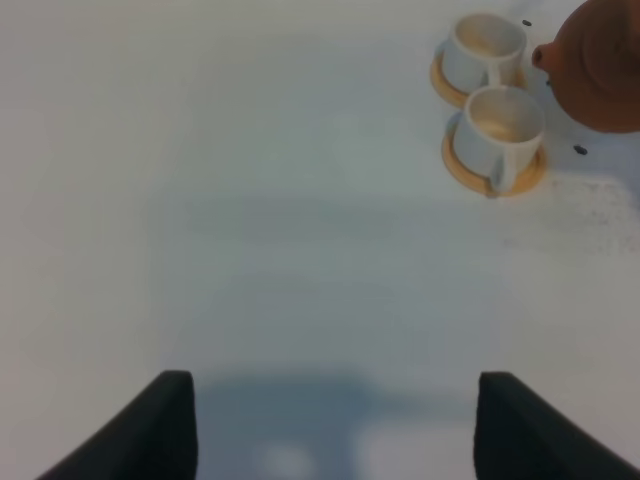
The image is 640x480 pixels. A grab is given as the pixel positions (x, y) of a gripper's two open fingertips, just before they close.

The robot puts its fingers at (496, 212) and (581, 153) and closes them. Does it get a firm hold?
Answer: No

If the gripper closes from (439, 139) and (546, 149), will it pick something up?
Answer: Yes

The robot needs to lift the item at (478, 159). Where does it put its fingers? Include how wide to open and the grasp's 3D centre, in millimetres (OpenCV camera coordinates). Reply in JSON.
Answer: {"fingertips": [[440, 125], [546, 164]], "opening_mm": 76, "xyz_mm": [120, -63, 419]}

